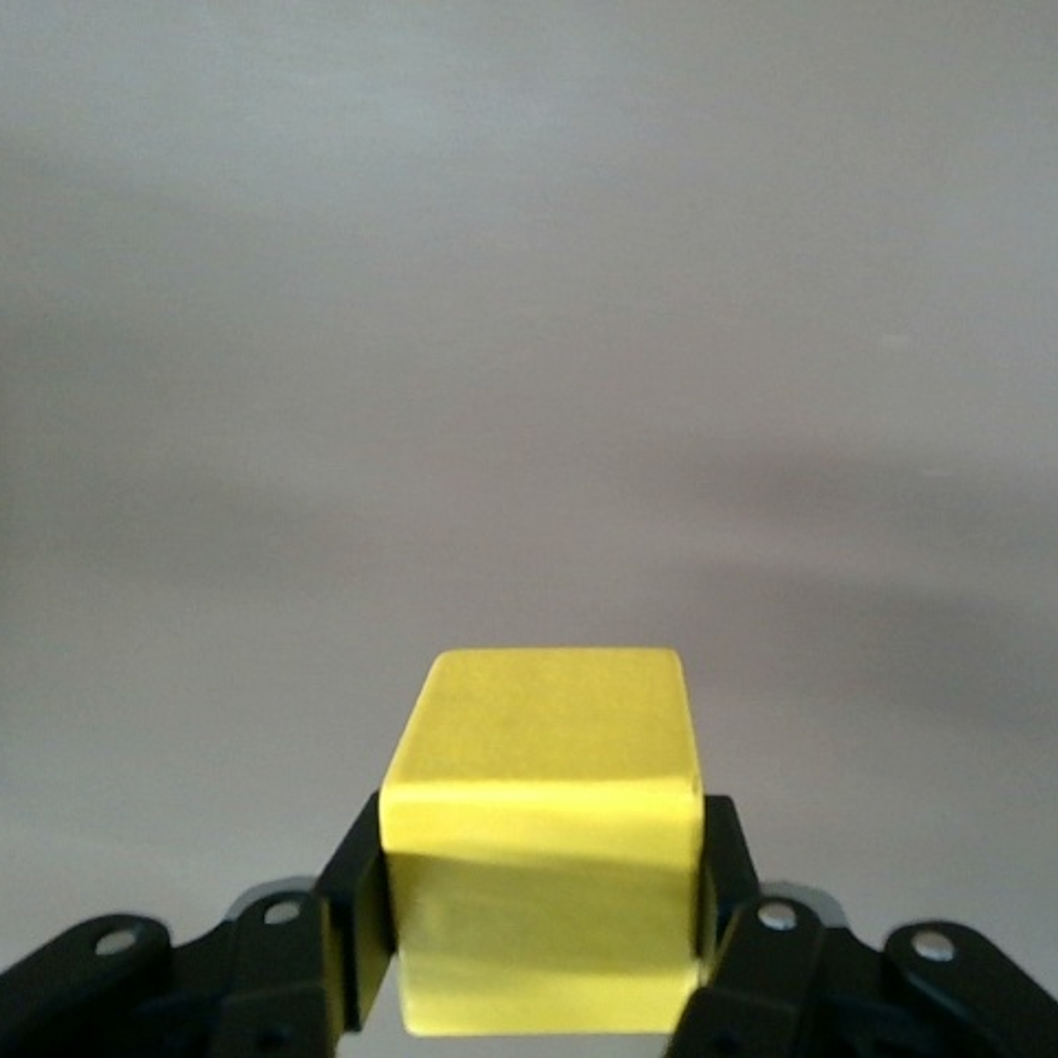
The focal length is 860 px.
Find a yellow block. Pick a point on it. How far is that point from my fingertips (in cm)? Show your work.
Where the fingertips would meet: pixel (557, 843), depth ≈ 16.4 cm
Yellow block: pixel (543, 829), depth ≈ 13.0 cm
Forward = object depth − fingertip depth = 13.0 − 16.4 = -3.4 cm
Right of the fingertips ≈ 0.0 cm
Down from the fingertips ≈ -1.4 cm
Total distance = √(forward² + right² + down²) = √((-3.4)² + 0.0² + (-1.4)²) = 3.7 cm
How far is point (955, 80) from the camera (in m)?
0.365
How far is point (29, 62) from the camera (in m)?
0.390
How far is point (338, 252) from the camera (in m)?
0.407
